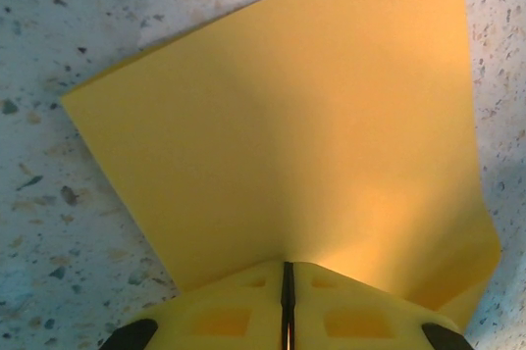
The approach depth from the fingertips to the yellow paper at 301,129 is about 1.0cm.
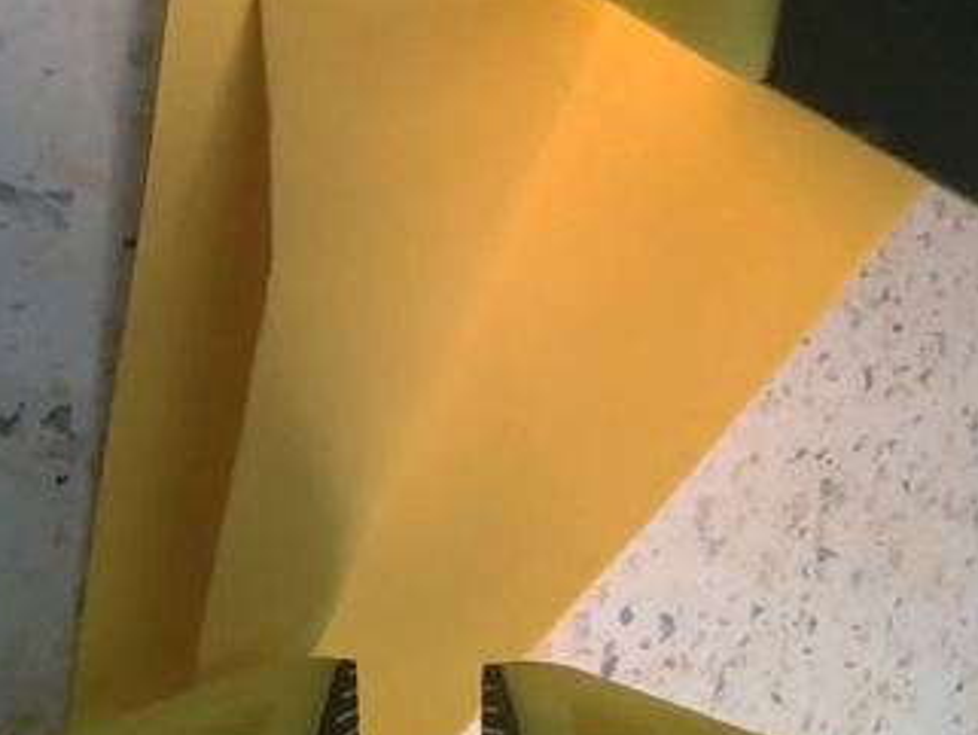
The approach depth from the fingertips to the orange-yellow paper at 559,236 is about 4.1cm.
